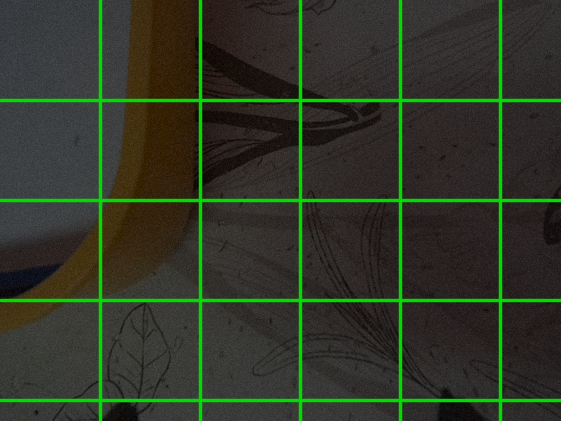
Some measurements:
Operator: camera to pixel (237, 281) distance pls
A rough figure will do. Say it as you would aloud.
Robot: Nineteen centimetres.
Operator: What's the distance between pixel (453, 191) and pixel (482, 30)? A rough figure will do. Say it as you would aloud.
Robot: Seven centimetres.
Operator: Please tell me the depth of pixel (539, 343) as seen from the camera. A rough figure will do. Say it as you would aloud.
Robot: Sixteen centimetres.
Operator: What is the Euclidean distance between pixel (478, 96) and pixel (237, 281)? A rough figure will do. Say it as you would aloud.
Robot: Twelve centimetres.
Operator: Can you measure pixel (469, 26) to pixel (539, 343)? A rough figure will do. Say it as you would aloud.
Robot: Twelve centimetres.
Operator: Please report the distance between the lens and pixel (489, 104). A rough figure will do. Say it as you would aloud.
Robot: Eighteen centimetres.
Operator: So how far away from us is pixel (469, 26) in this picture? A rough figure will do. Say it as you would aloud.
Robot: Nineteen centimetres.
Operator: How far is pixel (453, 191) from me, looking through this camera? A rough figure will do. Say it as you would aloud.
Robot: Eighteen centimetres.
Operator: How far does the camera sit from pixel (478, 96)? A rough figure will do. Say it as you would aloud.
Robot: Eighteen centimetres.
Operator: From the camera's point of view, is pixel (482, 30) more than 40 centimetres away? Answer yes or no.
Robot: No.
